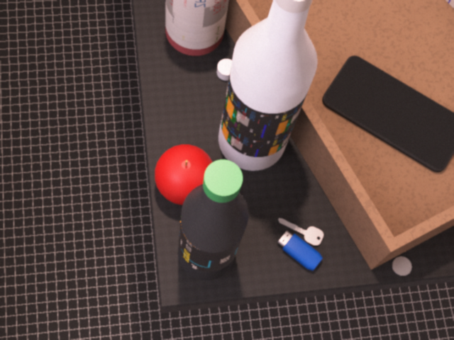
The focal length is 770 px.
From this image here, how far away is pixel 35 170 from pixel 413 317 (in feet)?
2.825

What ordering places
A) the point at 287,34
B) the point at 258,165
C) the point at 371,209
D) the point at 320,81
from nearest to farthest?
the point at 287,34 → the point at 371,209 → the point at 258,165 → the point at 320,81

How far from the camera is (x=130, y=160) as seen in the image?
1.678m

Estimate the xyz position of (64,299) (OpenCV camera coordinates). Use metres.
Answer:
(-0.331, 0.263, 1.559)

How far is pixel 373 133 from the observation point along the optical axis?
34.13 inches

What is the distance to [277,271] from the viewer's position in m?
0.810

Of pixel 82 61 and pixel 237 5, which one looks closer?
pixel 237 5

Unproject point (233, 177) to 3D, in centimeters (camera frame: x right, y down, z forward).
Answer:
(0.5, 0.6, 59.7)

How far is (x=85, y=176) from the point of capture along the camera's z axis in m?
1.656

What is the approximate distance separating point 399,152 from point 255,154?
6.99 inches

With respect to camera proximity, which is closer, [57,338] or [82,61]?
[57,338]

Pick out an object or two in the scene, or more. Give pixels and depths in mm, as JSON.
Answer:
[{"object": "key", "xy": [308, 234], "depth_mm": 824}, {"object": "phone", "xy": [393, 112], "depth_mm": 876}]

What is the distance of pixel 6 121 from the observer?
168.6 cm

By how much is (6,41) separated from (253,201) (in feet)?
3.649

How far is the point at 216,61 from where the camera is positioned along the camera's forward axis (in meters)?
0.893

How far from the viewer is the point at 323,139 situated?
0.787 metres

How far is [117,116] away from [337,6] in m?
0.872

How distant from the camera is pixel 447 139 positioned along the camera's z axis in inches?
34.24
